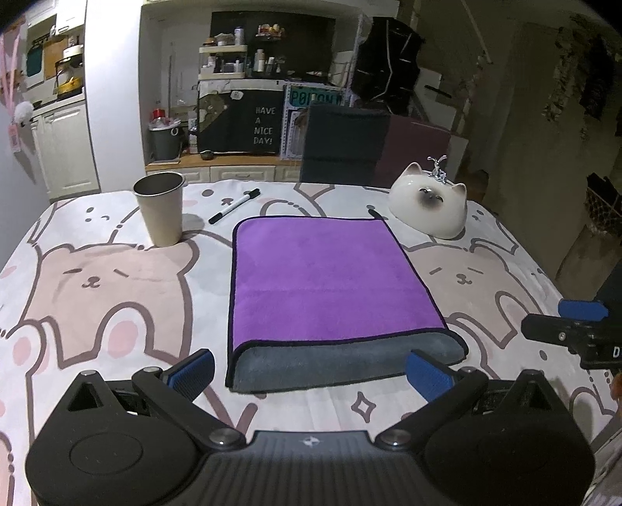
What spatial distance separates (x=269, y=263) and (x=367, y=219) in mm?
238

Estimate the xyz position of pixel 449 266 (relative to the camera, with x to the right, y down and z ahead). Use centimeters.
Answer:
(25.7, -3.3, 49.1)

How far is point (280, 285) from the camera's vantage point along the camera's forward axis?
15.52 inches

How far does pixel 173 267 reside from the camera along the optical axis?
0.397 metres

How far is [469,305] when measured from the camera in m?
0.425

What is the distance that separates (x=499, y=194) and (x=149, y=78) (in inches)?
131.46

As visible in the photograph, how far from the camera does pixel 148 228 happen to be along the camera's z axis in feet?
1.311

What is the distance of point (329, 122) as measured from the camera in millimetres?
1060

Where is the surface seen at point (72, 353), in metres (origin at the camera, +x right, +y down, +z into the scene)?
(-0.297, 0.085, 0.264)

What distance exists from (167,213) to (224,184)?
0.235m

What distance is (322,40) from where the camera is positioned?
65.95 inches

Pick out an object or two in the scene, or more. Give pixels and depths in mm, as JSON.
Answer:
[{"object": "white ceramic cat", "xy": [430, 206], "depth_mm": 522}, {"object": "purple towel", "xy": [323, 276], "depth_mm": 419}, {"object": "bear-print tablecloth", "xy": [101, 288], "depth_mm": 344}, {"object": "black marker", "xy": [234, 206], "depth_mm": 525}, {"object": "dark chair", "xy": [342, 144], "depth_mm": 1155}, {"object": "metal cup", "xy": [159, 208], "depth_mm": 371}]

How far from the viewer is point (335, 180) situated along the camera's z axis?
128.9 cm

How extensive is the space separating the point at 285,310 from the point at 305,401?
122 mm

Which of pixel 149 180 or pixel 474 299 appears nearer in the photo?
pixel 149 180

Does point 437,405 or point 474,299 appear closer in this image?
point 437,405

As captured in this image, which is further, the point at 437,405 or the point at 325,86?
the point at 325,86

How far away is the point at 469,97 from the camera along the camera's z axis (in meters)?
1.764
